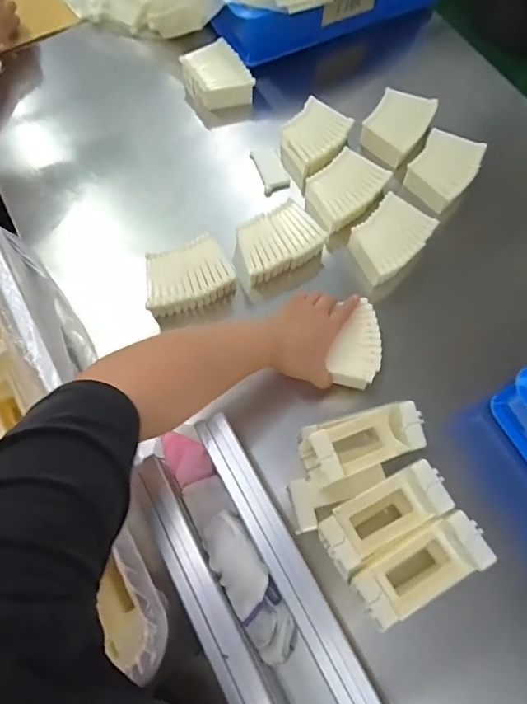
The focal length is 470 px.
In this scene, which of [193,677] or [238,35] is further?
[238,35]

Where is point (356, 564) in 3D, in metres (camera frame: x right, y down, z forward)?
(0.086, 0.197, 0.440)

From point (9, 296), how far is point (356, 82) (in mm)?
791

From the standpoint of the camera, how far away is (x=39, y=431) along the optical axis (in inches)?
10.59

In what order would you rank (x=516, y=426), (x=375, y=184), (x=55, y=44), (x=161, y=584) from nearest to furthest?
(x=161, y=584)
(x=516, y=426)
(x=375, y=184)
(x=55, y=44)

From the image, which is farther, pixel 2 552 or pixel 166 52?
pixel 166 52

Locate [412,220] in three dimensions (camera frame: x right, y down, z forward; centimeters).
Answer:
(19.8, -17.5, 63.3)

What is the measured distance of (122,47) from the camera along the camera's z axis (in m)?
0.84

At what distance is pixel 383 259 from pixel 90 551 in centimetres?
49.4

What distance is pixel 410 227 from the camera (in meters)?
0.63

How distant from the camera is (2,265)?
47.9 cm

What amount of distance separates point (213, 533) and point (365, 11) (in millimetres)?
856

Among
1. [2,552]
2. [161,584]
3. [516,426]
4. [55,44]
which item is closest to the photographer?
[2,552]

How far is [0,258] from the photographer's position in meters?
0.48

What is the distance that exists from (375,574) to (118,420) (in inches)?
11.74

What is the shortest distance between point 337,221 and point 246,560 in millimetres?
444

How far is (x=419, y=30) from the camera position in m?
0.91

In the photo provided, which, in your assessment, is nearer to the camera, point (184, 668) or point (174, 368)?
point (174, 368)

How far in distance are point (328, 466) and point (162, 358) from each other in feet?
0.62

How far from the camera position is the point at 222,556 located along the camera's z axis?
1.292 ft

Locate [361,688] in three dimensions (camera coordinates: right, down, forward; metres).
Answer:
(0.078, 0.268, 0.378)

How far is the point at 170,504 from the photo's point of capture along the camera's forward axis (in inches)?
16.42

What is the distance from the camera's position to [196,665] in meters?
0.43
